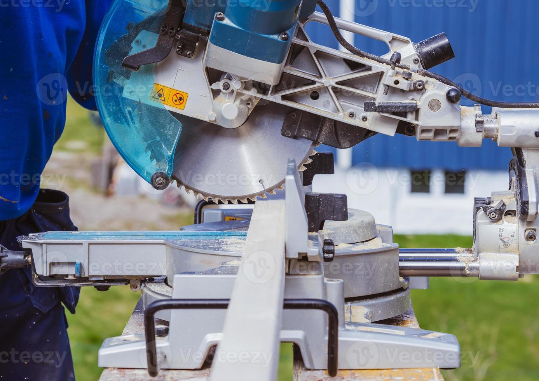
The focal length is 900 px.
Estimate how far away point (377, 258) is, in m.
1.282
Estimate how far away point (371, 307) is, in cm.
127.2
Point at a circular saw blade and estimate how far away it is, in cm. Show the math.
Location: (237, 156)
Opposite edges: (173, 167), (313, 143)
Apparent size = sqrt((313 - 173)**2 + (167 - 143)**2) = 142 px
Actual size ~ 21.6 cm
Depth = focal length * actual size / apparent size = 900 * 21.6 / 142 = 136.9 cm
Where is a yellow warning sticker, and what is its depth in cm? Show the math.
Location: (168, 96)
Opposite edges: (151, 90), (186, 102)
Apparent size = sqrt((186 - 151)**2 + (102 - 90)**2) = 37 px
Actual size ~ 5.5 cm
Depth = focal length * actual size / apparent size = 900 * 5.5 / 37 = 133.8 cm
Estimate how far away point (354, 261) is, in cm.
126.8
